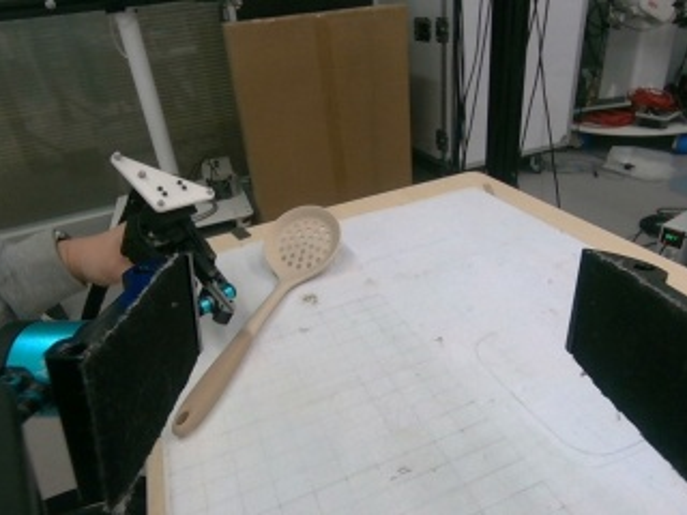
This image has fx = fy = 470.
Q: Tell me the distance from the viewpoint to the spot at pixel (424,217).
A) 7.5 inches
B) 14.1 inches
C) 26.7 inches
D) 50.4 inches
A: C
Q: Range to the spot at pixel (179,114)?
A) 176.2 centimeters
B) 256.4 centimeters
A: B
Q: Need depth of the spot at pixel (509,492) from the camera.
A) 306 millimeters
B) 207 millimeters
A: A
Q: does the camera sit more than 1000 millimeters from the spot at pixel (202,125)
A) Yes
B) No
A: A
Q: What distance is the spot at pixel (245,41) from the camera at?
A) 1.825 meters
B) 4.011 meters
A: A
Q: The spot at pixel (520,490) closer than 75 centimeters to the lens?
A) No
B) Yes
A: B
